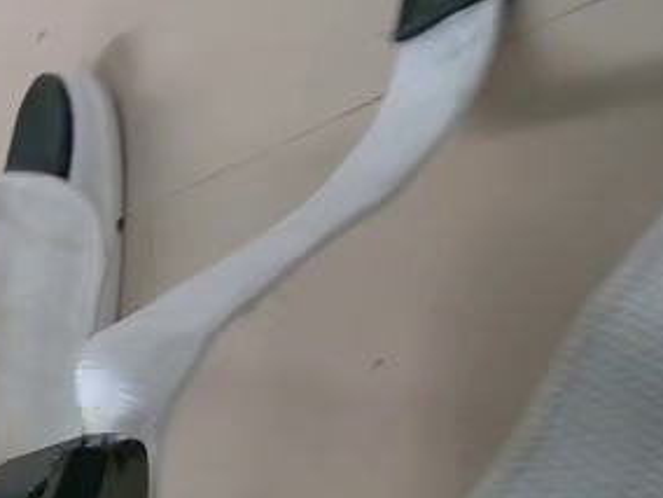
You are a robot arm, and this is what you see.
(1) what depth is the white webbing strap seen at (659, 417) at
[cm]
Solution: It's 8 centimetres away.
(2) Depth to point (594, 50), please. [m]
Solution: 0.14 metres, roughly.
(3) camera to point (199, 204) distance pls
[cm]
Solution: Around 26 centimetres.
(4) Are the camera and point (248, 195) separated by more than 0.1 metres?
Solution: yes
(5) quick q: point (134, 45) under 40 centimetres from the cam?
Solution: yes
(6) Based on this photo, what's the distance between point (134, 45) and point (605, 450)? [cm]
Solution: ~28 centimetres
